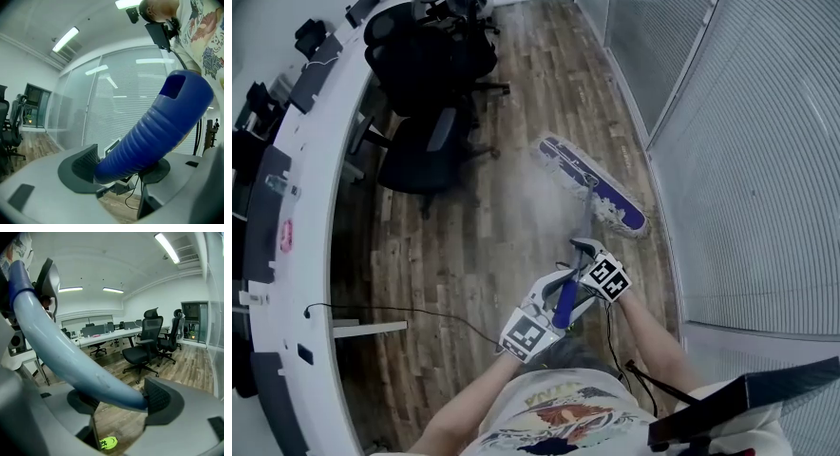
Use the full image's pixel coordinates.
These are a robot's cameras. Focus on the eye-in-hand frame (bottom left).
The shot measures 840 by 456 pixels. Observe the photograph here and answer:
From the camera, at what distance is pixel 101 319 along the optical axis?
475.1 cm

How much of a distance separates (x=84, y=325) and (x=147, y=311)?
4287 millimetres

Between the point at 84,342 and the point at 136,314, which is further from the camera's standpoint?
the point at 136,314

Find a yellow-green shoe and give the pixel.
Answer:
(107, 444)

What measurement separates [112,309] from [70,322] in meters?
2.956

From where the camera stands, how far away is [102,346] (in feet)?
11.047

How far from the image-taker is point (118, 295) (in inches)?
166.99

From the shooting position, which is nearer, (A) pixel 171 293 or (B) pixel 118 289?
(A) pixel 171 293

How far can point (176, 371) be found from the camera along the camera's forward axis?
0.889 metres

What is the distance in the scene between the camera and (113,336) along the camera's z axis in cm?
125.2

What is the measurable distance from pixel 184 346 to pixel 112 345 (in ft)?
10.552

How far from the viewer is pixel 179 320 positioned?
93.0 cm

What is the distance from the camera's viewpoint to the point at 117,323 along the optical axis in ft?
17.087

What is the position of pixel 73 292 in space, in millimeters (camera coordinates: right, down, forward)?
(-2403, -2998, 3162)

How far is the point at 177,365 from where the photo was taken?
996 millimetres

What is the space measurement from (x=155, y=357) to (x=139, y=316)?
3.547 metres

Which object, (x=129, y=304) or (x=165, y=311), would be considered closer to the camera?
(x=165, y=311)

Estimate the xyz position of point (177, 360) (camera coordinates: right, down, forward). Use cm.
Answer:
(162.7, 42.0, 113.7)
